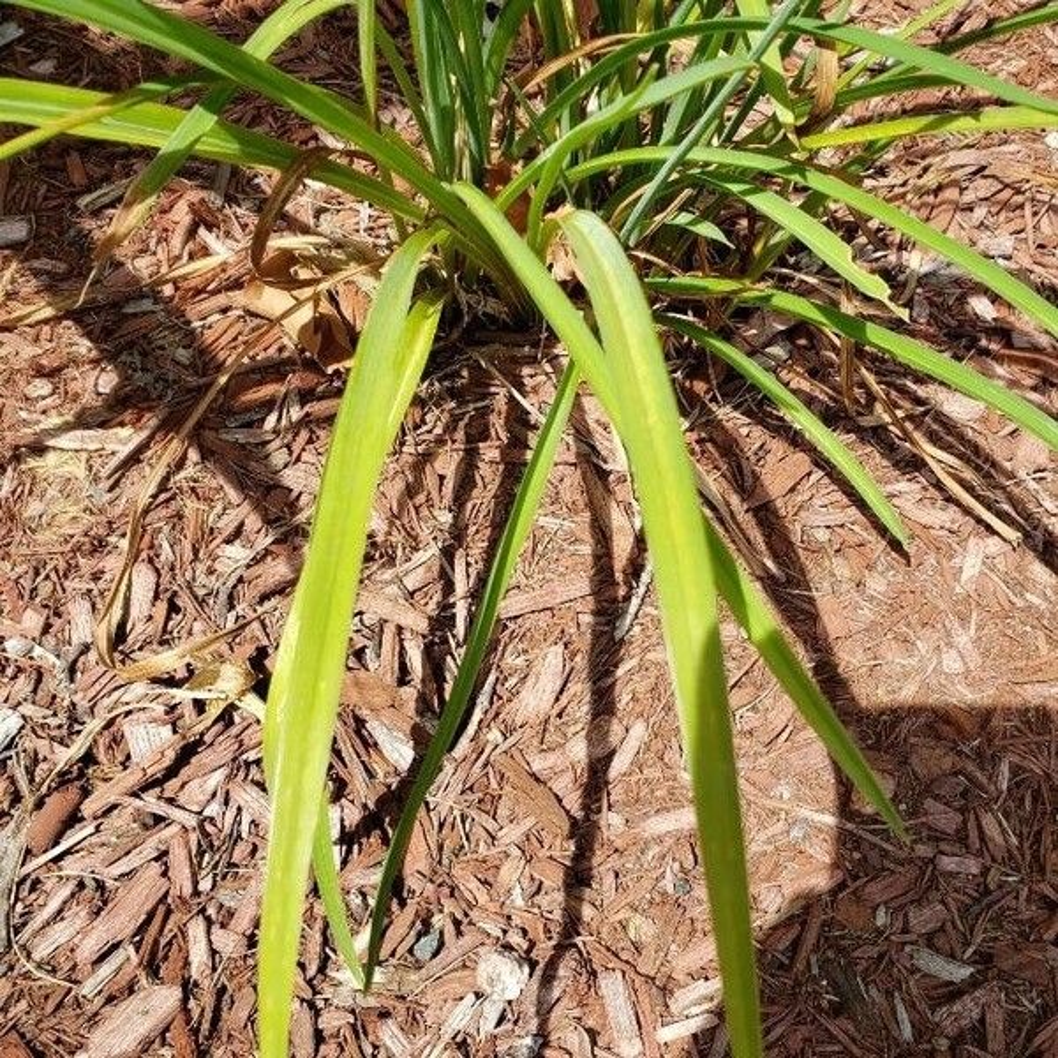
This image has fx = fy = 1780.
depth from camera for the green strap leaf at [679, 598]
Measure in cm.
around 55.2 cm
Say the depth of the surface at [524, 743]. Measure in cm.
around 78.1 cm
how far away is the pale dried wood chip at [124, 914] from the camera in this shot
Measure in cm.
around 73.8 cm
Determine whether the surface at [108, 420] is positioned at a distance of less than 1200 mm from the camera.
yes
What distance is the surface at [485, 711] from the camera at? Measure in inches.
around 31.0 in
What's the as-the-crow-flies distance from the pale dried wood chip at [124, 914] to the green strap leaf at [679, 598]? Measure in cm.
around 31.6 cm
